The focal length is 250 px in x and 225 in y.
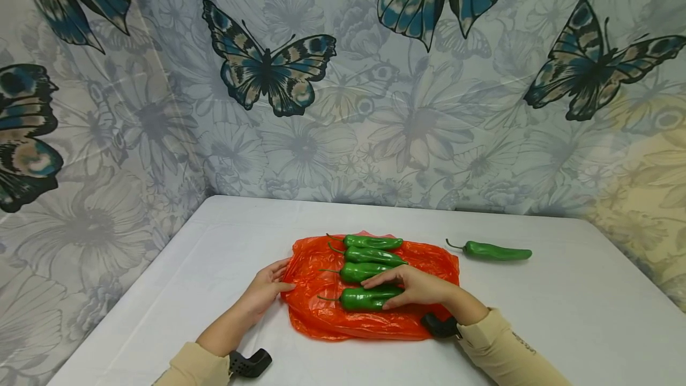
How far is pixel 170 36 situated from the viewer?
0.465 meters

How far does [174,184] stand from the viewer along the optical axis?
1.963 ft

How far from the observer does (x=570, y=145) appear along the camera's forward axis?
531 mm

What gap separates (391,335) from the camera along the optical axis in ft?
1.271

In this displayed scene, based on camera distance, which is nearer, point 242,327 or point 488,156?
point 242,327

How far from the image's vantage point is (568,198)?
2.081 feet

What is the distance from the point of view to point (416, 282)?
39.8 cm

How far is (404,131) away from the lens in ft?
1.739

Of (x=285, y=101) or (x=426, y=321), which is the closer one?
(x=426, y=321)

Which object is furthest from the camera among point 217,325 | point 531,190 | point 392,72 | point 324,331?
point 531,190

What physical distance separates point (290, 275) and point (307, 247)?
70 millimetres

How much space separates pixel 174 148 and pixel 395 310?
0.616 m

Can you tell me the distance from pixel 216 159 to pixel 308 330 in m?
0.487

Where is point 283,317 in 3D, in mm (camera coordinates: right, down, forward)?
(-89, 238, 432)

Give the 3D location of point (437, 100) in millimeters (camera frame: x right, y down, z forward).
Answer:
(199, -199, 486)

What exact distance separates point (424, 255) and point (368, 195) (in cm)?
24.3

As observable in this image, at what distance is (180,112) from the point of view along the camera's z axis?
575 millimetres

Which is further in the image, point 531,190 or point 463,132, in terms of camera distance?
point 531,190

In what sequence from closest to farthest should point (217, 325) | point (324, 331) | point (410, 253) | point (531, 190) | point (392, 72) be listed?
point (217, 325), point (324, 331), point (392, 72), point (410, 253), point (531, 190)

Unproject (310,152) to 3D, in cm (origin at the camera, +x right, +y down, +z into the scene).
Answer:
(-5.8, -10.7, 59.9)

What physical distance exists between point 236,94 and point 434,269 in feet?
1.798

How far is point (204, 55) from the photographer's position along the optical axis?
47.1 cm

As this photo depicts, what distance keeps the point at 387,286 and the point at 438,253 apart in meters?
0.142
